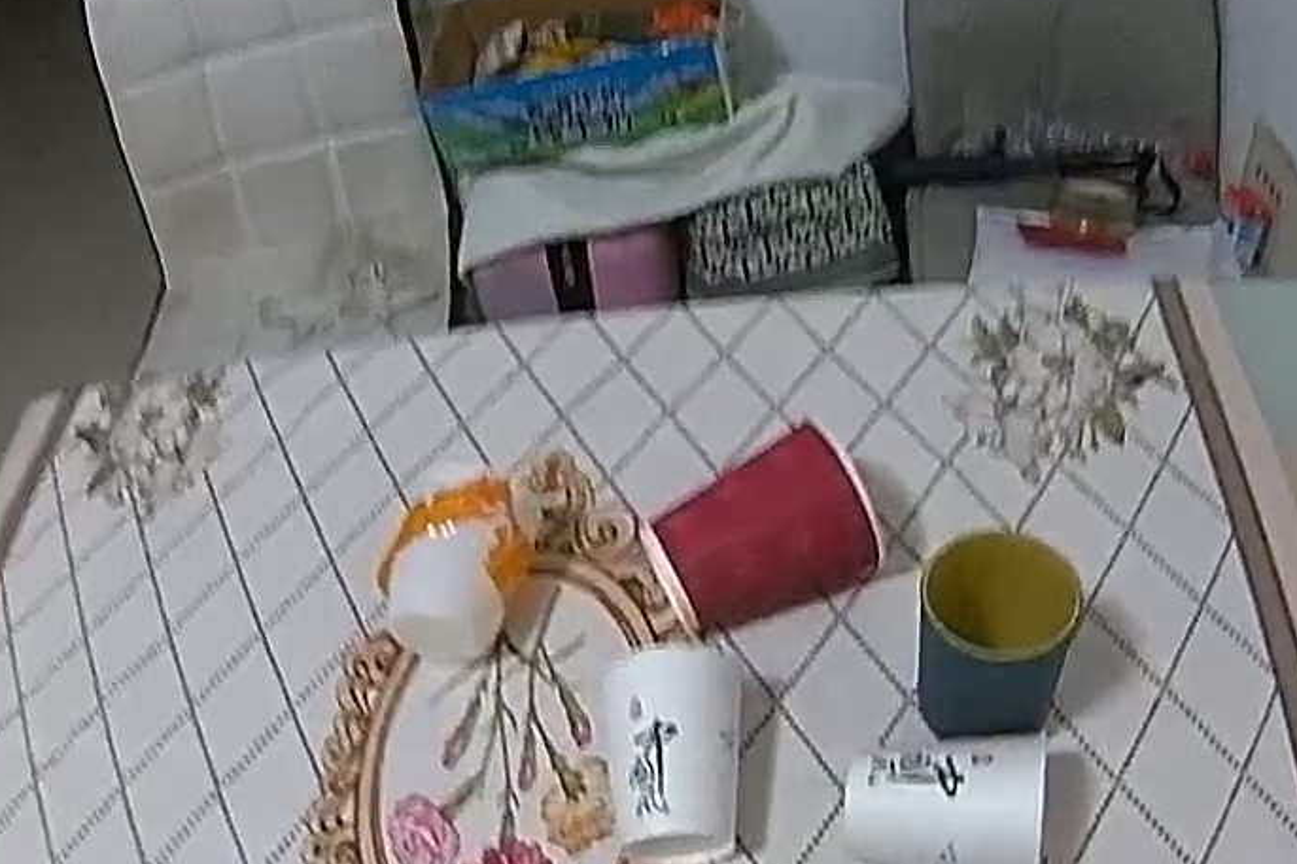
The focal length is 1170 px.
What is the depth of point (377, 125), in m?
1.357
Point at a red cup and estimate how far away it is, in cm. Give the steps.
Location: (778, 532)
Edges: (668, 593), (862, 487)
Apparent size = sqrt((862 - 668)**2 + (593 - 487)**2) = 221 px
True size ~ 12.1 cm
Distance = focal length * true size / apparent size = 1170 * 12.1 / 221 = 64.1 cm
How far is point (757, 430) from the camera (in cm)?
76.3
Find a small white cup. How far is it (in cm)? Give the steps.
Location: (672, 704)
Edges: (606, 752), (739, 758)
Apparent size = sqrt((739 - 606)**2 + (758 - 752)**2) = 133 px
True size ~ 6.6 cm
Distance = focal length * true size / apparent size = 1170 * 6.6 / 133 = 58.1 cm
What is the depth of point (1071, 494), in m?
0.721
